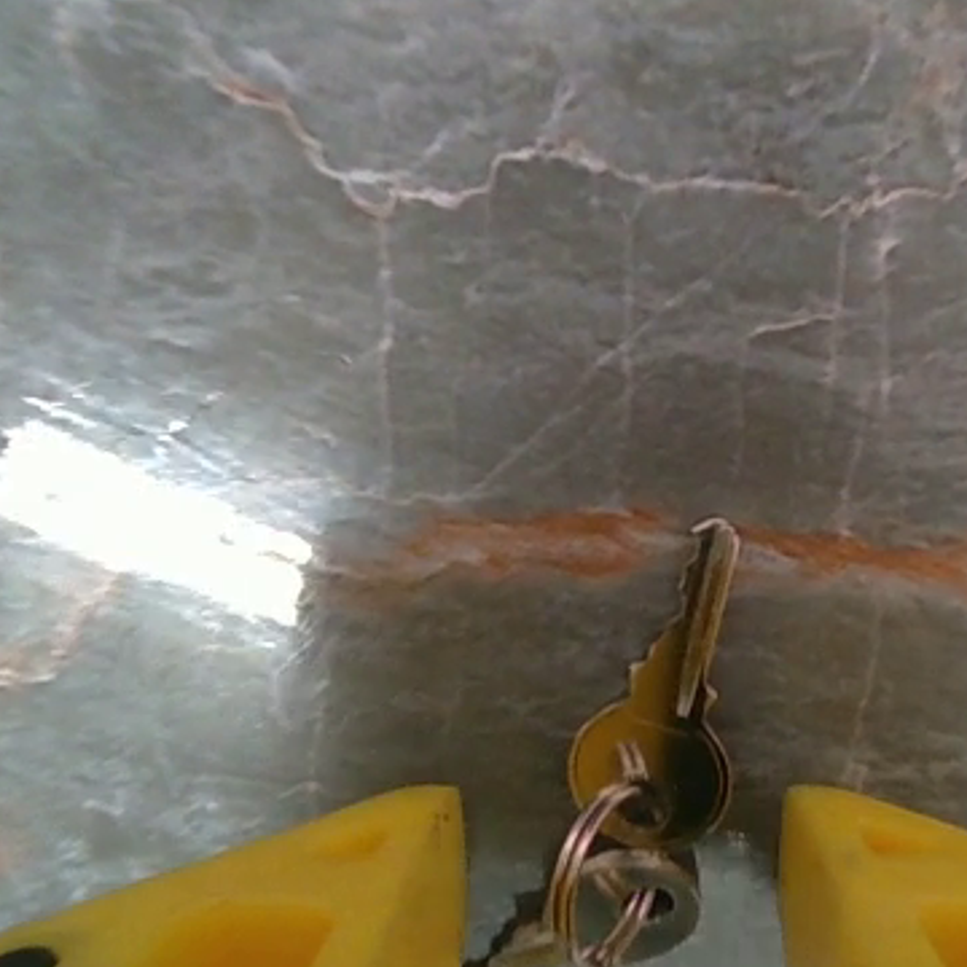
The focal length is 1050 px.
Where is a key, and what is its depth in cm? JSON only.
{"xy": [643, 890], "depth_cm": 9.3}
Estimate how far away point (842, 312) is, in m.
0.08
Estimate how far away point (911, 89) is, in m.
0.08
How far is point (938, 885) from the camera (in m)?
0.07
